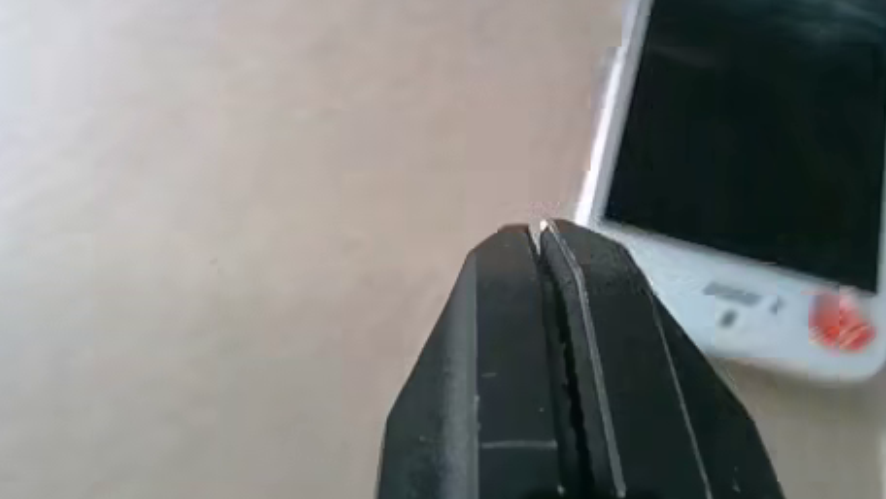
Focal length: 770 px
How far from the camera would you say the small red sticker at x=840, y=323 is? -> 13.7 cm
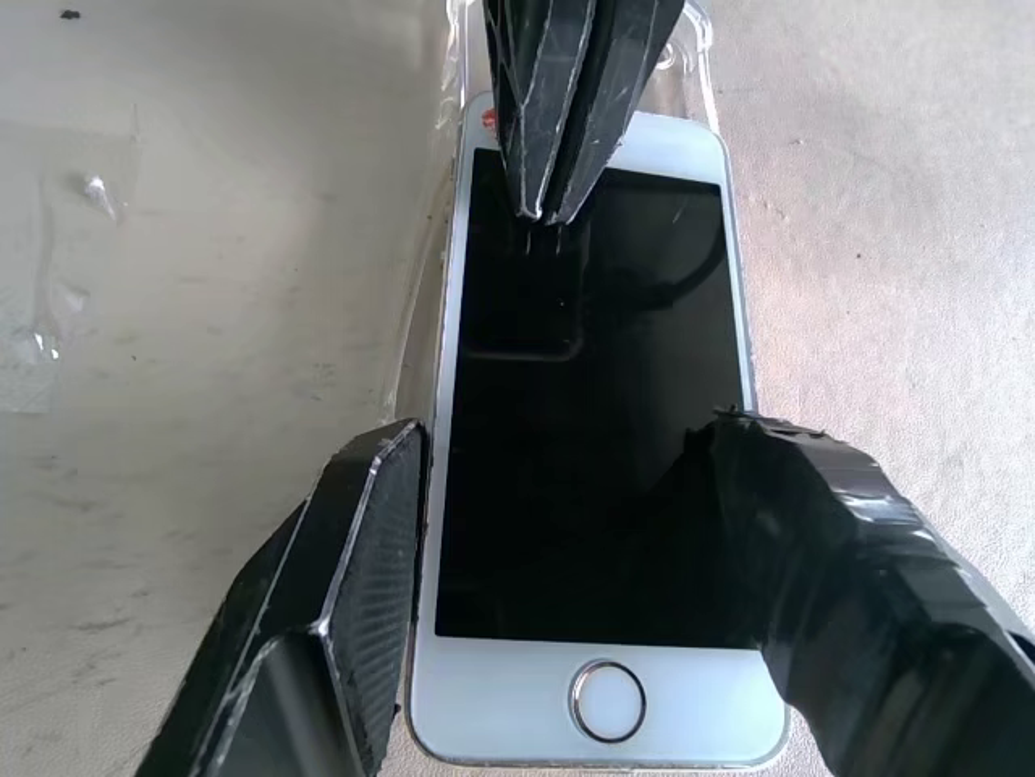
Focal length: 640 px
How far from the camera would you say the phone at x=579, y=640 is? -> 9.2 cm
